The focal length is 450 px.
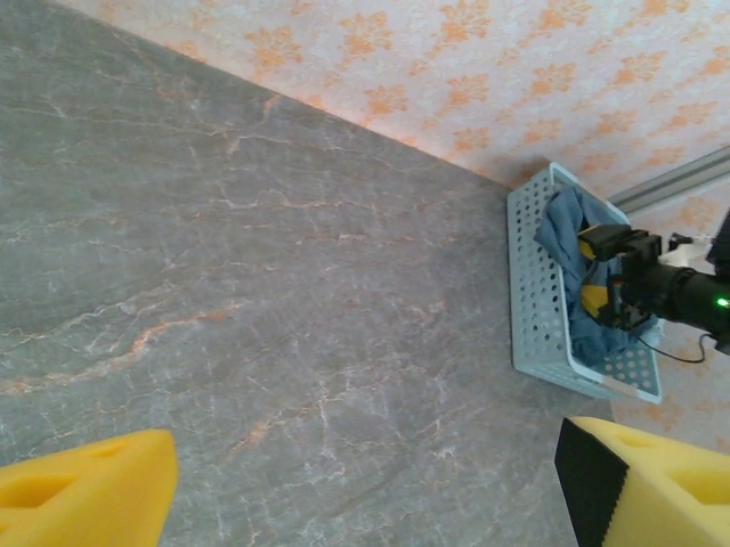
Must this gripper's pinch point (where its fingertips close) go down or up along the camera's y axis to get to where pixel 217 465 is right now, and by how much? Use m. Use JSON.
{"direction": "down", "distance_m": 0.106}

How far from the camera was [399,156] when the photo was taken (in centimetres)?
56.1

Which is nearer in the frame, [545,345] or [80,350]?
[80,350]

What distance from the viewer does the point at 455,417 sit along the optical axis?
47.9cm

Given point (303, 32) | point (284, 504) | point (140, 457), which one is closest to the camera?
point (140, 457)

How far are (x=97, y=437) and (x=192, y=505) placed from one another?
8.0 centimetres

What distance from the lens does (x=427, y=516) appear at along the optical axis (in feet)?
1.378

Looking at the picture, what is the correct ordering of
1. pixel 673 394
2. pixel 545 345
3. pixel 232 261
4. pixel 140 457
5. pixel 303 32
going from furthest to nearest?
pixel 673 394, pixel 545 345, pixel 303 32, pixel 232 261, pixel 140 457

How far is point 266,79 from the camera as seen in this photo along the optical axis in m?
0.470

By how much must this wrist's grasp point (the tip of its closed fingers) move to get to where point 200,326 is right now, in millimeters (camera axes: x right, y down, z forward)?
(-127, 6, 261)

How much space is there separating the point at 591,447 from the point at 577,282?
1.674ft

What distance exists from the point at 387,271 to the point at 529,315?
0.204 meters

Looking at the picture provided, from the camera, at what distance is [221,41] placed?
43.2 centimetres

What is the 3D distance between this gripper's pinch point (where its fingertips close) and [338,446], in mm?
319

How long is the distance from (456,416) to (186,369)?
28.7 cm

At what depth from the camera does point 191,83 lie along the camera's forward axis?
419 millimetres

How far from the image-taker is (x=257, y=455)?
34.8cm

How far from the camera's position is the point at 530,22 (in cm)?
43.4

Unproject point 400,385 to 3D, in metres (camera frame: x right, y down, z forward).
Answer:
(0.042, 0.112, 0.450)

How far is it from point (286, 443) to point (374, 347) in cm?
12.9

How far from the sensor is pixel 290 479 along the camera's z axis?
14.04 inches

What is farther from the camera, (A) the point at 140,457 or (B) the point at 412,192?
(B) the point at 412,192

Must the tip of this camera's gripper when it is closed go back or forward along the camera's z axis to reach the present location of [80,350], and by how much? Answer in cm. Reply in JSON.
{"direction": "forward", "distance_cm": 20.9}

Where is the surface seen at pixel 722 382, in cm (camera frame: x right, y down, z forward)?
(50.9, 15.1, 62.3)

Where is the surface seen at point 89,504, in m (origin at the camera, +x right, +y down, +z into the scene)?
(-0.041, 0.035, 0.067)

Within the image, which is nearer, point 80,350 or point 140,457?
point 140,457

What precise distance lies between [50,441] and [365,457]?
24.2 centimetres
